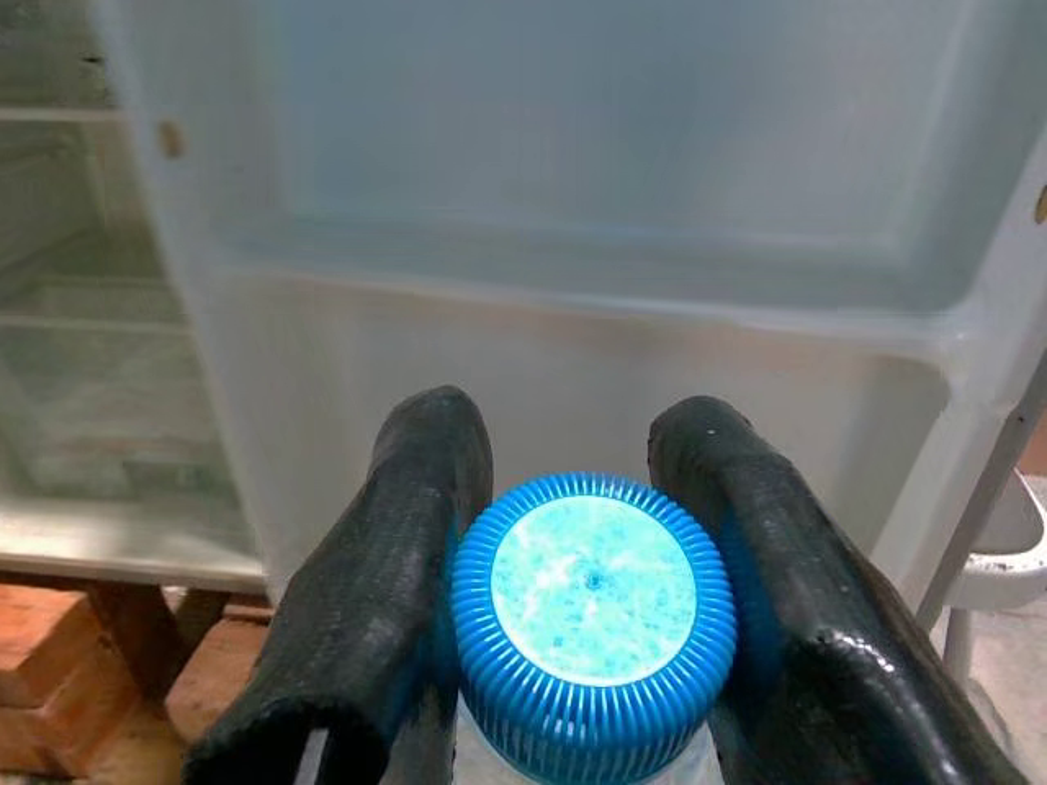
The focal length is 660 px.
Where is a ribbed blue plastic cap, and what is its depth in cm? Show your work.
Position in the image: (594, 609)
Endpoints: (455, 629), (733, 629)
Apparent size = 733 - 455 = 278 px
Real size ~ 2.8 cm
Depth = focal length * real size / apparent size = 660 * 2.8 / 278 = 6.6 cm
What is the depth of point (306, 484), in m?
0.414
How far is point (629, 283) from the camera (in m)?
0.293
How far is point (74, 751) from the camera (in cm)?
70.5
